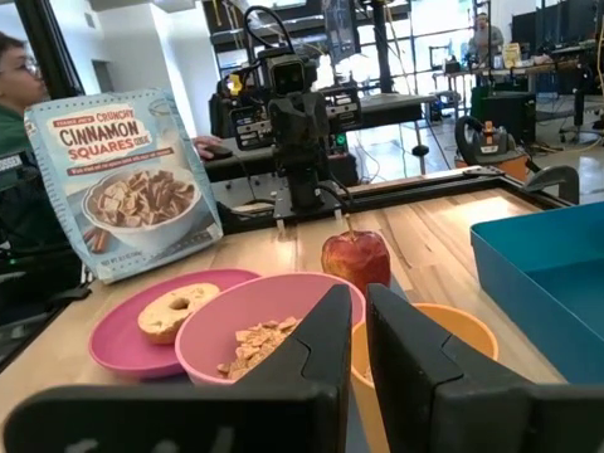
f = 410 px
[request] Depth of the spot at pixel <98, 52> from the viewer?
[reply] 4.823 m
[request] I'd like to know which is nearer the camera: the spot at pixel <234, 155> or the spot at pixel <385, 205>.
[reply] the spot at pixel <385, 205>
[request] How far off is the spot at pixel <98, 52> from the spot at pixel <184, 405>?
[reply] 5.700 m
